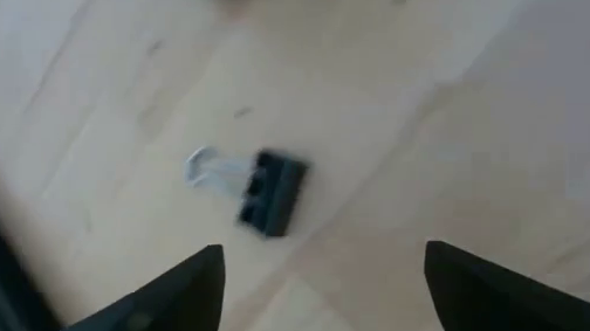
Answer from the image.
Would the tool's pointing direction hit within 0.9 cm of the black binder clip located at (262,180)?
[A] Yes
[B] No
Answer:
B
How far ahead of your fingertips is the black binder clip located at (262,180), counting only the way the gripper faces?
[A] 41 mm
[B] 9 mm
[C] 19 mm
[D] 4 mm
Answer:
A
